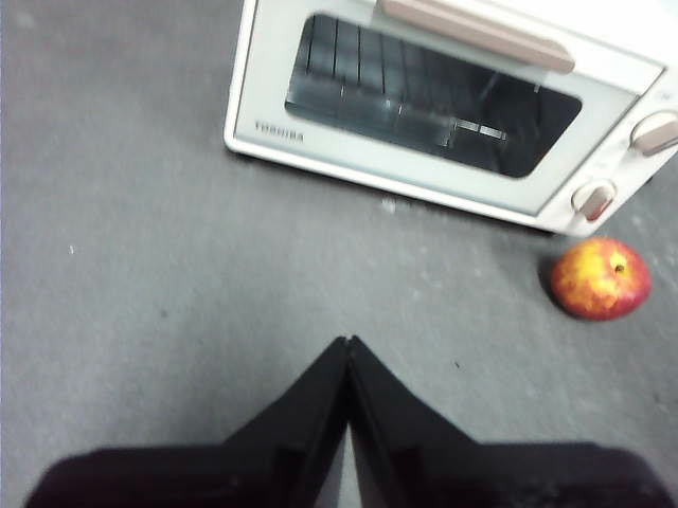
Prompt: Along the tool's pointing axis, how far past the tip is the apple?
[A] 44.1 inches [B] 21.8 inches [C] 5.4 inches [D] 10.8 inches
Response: D

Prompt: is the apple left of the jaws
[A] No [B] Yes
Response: A

